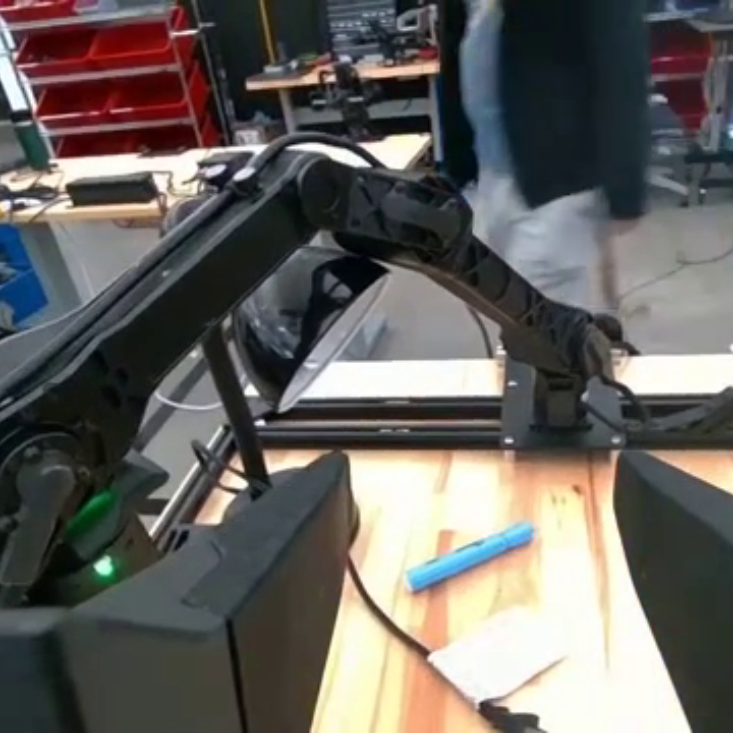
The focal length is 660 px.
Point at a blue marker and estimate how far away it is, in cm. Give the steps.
Position in the image: (479, 550)
Endpoints: (407, 583), (532, 529)
Span in pixels = sqrt((532 - 407)^2 + (583 - 529)^2) = 136 px
True span ≈ 11.9 cm
Distance = focal length * true span / span in pixels = 660 * 11.9 / 136 = 57.8 cm
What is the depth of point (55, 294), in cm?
261.0
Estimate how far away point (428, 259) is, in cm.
42.2
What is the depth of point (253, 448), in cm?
60.3
